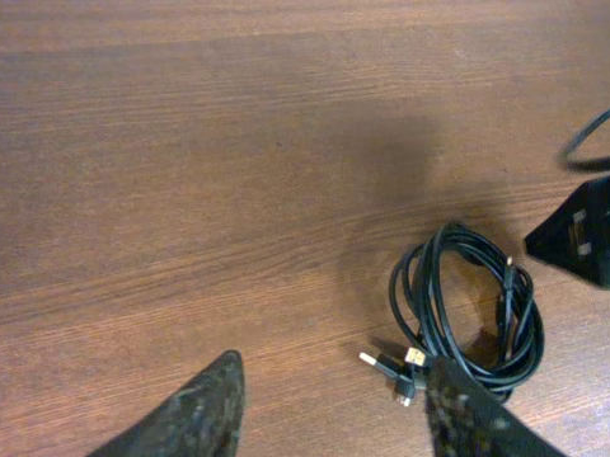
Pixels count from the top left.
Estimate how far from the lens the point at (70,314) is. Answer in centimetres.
32.6
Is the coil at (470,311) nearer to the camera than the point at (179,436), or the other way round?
point at (179,436)
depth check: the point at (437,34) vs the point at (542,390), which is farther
point at (437,34)
